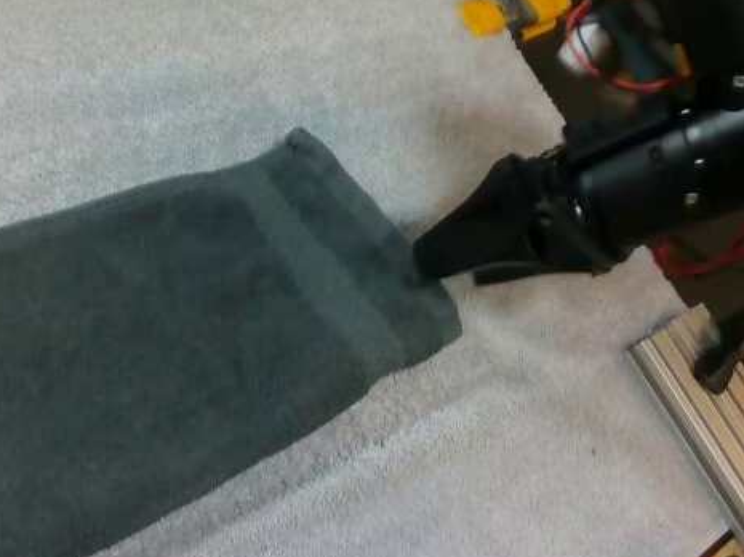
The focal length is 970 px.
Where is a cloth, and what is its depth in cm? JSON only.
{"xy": [56, 376], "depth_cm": 41.3}
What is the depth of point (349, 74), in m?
0.57
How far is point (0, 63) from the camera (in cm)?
45.8
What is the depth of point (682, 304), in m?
0.66
